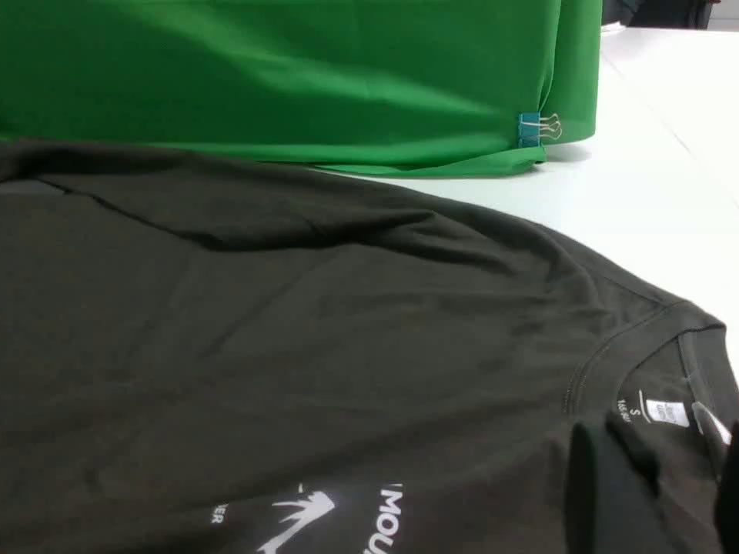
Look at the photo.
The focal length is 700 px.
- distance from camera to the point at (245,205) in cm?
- The camera is 58.0 cm from the point at (245,205).
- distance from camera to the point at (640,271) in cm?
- The camera is 49.7 cm from the point at (640,271).
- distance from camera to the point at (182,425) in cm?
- The camera is 35.9 cm from the point at (182,425).
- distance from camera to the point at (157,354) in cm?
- The camera is 41.1 cm from the point at (157,354).
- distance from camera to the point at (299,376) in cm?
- The camera is 39.2 cm from the point at (299,376).
